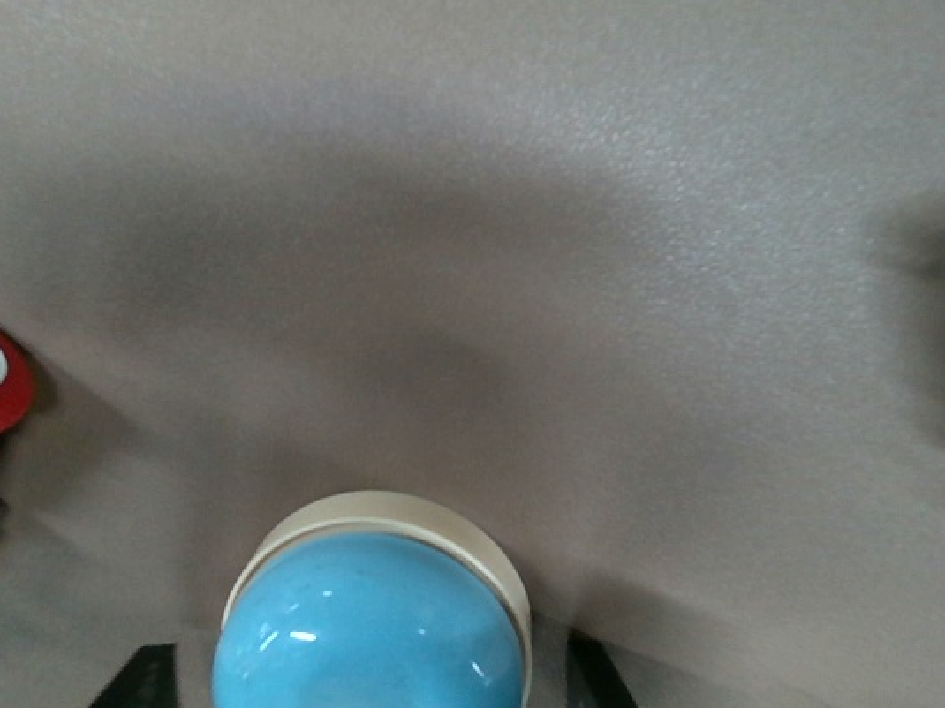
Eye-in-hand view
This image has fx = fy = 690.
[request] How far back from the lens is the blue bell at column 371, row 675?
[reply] 11.0 centimeters
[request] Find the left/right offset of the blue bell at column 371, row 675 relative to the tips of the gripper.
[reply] 0.3 centimeters to the right
